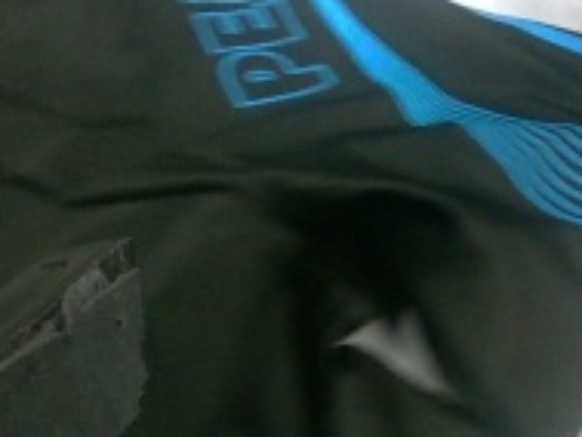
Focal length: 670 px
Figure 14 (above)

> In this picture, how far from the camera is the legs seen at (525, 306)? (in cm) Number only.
19.2
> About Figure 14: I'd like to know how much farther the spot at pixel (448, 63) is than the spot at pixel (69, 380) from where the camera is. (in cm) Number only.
20.2
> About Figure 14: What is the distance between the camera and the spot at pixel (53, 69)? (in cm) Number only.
26.1
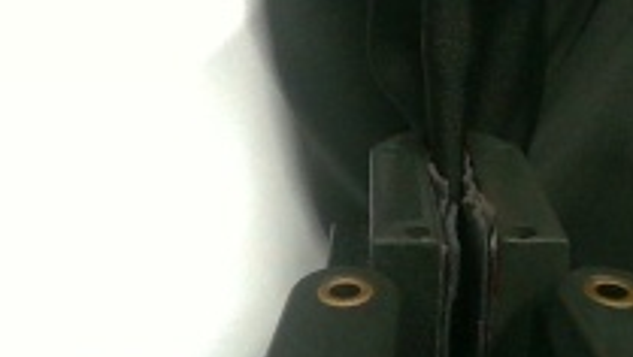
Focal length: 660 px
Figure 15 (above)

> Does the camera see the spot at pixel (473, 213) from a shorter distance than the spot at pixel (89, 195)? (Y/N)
Y
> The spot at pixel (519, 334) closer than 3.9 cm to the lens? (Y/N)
N
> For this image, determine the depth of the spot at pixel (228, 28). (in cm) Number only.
26.3
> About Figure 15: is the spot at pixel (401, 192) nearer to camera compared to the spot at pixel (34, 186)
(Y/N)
Y
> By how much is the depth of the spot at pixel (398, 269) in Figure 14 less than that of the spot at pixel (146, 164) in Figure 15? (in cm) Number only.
3.1
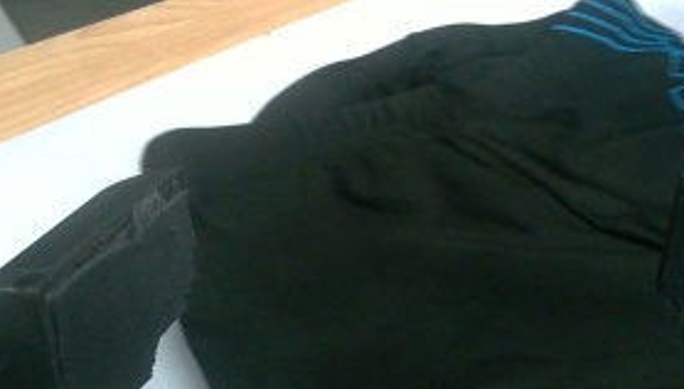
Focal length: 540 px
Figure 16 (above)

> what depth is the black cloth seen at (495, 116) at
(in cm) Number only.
27.4
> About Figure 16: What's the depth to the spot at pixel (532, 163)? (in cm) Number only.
25.3
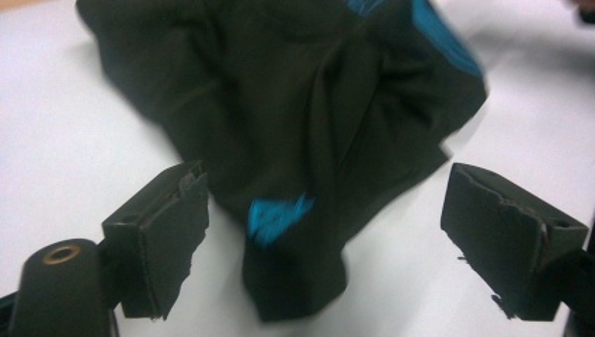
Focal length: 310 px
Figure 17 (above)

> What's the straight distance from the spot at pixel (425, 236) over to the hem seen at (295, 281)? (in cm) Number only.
8.9
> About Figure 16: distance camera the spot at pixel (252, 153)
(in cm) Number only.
24.4
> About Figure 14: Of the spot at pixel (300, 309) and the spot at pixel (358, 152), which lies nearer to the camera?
spot at pixel (300, 309)
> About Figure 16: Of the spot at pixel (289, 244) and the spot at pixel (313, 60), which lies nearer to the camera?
spot at pixel (289, 244)
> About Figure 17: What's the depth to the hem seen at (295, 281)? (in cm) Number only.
14.2
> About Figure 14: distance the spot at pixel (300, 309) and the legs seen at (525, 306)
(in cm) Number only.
6.7
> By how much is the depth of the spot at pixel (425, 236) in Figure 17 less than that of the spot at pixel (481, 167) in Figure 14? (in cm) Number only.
4.8
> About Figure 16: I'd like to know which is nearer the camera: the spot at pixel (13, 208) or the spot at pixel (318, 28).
spot at pixel (13, 208)
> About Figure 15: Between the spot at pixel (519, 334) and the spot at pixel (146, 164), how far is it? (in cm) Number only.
17.2
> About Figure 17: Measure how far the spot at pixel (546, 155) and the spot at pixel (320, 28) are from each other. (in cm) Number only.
22.4
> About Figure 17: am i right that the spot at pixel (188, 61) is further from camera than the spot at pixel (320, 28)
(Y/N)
N
